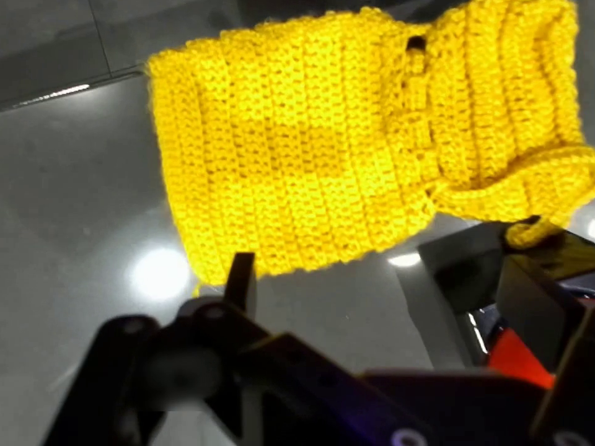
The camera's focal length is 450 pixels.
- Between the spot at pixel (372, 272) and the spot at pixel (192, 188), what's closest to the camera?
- That would be the spot at pixel (192, 188).
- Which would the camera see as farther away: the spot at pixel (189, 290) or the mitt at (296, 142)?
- The spot at pixel (189, 290), by depth.
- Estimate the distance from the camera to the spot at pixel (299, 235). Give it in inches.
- It's about 12.1 in away.
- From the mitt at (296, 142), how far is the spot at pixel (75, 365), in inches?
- About 11.0 in, straight-line.
